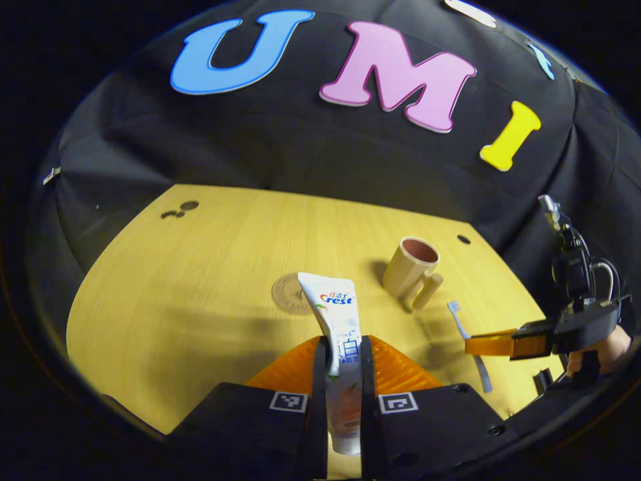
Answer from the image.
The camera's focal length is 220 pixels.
The estimated depth of the spot at pixel x=360, y=283 from the camera is 0.39 meters.
Comparing the spot at pixel x=224, y=343 and the spot at pixel x=485, y=325, the more distant object is the spot at pixel x=485, y=325.
Of the spot at pixel x=349, y=125 and the spot at pixel x=203, y=194, the one in front from the camera's view is the spot at pixel x=349, y=125.
Relative to the camera, the spot at pixel x=350, y=178 sits at a depth of 0.58 meters.
The estimated distance from the spot at pixel x=224, y=343 to the spot at pixel x=350, y=178 is 0.54 meters.
distance from the spot at pixel x=203, y=194 to the spot at pixel x=360, y=283 is roughly 0.53 meters
As the crow flies, the spot at pixel x=349, y=125 to the spot at pixel x=369, y=149 is 0.09 meters.
